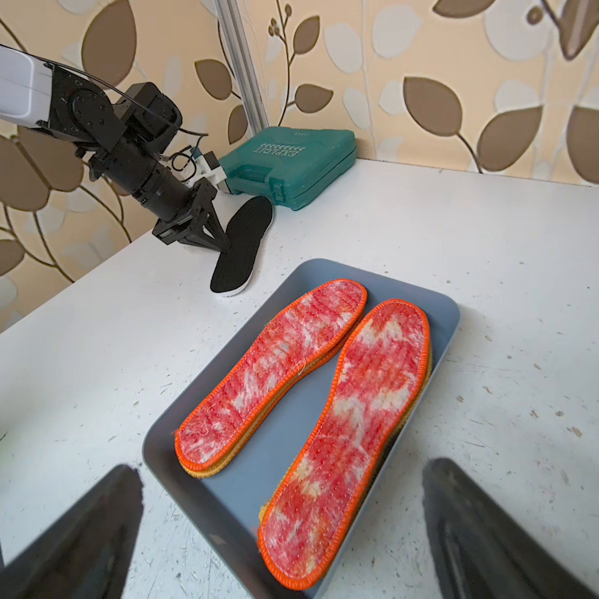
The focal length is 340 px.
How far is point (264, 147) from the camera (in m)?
0.681
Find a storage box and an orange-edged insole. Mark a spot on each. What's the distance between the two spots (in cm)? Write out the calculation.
Storage box: at (286, 163), depth ≈ 59.3 cm
Orange-edged insole: at (383, 369), depth ≈ 29.5 cm
Offset in the image plane ≈ 28.6 cm
Depth offset = 59.3 − 29.5 = 29.8 cm
Total distance = √(offset in the image plane² + depth offset²) = √(28.6² + 29.8²) = 41.3 cm
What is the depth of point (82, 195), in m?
0.649
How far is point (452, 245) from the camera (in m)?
0.423
